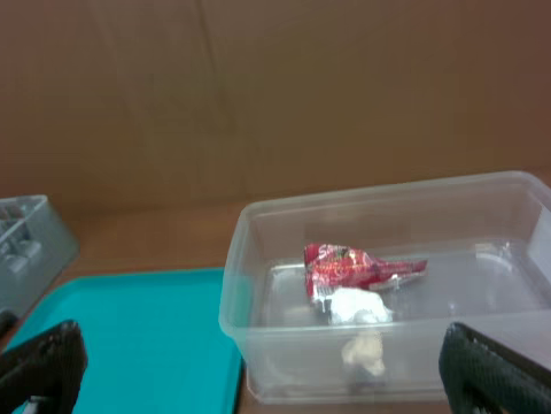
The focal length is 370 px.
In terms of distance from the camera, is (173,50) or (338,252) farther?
(173,50)

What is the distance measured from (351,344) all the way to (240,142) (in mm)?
382

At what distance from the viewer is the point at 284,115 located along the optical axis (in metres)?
0.560

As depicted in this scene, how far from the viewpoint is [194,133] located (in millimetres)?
590

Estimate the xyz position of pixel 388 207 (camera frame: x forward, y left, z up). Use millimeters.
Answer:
(428, -128, -1)

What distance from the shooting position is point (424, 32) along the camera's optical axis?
48.0 cm

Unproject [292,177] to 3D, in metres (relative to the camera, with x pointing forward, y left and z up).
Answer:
(0.622, -0.027, 0.049)

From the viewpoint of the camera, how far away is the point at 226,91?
0.545m

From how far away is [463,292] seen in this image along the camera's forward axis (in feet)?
1.336

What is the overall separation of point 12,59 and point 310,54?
1.472 ft

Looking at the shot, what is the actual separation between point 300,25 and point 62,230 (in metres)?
0.480

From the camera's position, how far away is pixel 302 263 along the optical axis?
0.480 meters

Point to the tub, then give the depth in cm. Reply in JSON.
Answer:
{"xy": [401, 207], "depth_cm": 42.7}

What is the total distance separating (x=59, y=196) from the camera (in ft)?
2.275

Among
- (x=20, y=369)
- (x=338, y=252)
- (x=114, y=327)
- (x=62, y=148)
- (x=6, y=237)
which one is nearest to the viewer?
(x=20, y=369)

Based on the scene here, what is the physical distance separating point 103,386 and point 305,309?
0.766 ft

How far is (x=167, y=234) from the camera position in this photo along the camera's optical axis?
615 millimetres

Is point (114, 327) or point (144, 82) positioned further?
point (144, 82)
